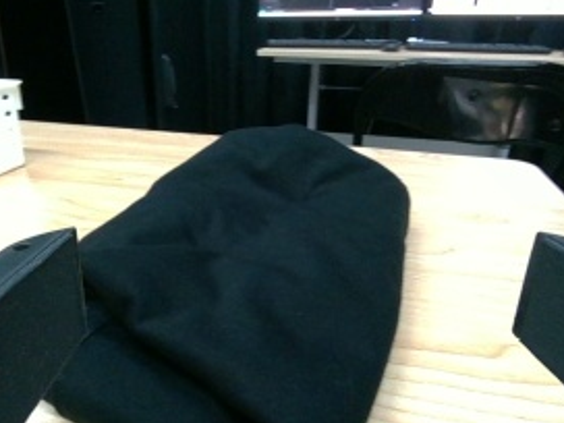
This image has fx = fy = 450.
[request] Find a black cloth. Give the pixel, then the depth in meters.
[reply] [260, 278], 0.195 m
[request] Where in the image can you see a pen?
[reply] I don't see any pen in this image.
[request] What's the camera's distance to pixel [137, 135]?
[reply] Pixel [137, 135] sits about 0.569 m away.
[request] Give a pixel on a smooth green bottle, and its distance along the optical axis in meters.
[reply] This image doesn't seem to have a smooth green bottle in it.
